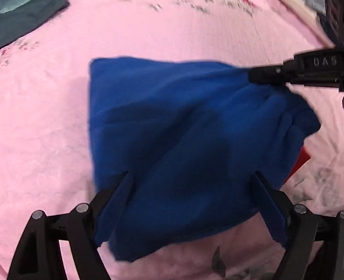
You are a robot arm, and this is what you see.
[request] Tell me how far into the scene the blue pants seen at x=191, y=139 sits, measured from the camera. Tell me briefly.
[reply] The camera is 12.6 centimetres from the blue pants seen at x=191, y=139.
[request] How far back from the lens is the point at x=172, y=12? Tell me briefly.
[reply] It's roughly 29.3 centimetres from the lens.
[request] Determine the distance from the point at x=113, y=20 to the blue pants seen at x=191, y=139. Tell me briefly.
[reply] approx 29.8 centimetres
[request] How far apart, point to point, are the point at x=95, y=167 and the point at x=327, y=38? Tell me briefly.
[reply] My estimate is 77.0 centimetres.
